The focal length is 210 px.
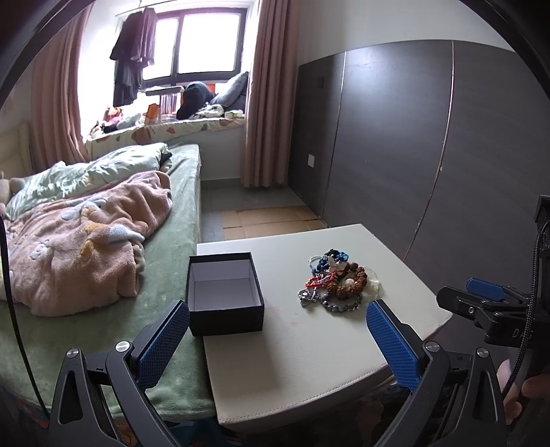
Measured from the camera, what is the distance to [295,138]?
1701 millimetres

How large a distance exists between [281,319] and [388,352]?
0.246m

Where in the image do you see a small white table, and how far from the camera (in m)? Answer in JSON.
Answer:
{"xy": [309, 347], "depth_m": 0.269}

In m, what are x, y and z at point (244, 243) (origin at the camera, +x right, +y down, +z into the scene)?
(-0.072, 0.009, 0.466)

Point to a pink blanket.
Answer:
(79,237)

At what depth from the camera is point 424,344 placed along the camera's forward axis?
0.208ft

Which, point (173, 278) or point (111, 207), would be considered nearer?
point (173, 278)

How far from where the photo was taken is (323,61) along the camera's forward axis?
1061mm

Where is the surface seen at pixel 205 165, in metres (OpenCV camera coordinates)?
(-0.632, -0.645, 1.710)

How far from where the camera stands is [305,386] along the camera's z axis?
0.217 meters

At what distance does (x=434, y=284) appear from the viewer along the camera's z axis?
0.647 meters

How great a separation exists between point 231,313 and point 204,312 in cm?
3.4

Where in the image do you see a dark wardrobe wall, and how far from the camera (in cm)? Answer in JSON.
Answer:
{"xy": [429, 154], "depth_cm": 59.9}

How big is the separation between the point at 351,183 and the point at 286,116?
89.8 cm

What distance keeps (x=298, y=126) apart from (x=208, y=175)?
2.945 feet

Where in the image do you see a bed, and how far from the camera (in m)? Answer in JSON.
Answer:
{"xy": [102, 240], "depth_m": 0.294}

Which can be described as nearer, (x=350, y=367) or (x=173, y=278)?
(x=350, y=367)

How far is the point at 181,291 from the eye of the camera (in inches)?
13.08

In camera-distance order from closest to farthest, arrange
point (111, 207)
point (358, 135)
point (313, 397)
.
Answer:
point (313, 397) < point (111, 207) < point (358, 135)

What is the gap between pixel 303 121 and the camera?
60.07 inches

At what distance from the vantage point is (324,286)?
0.362 m
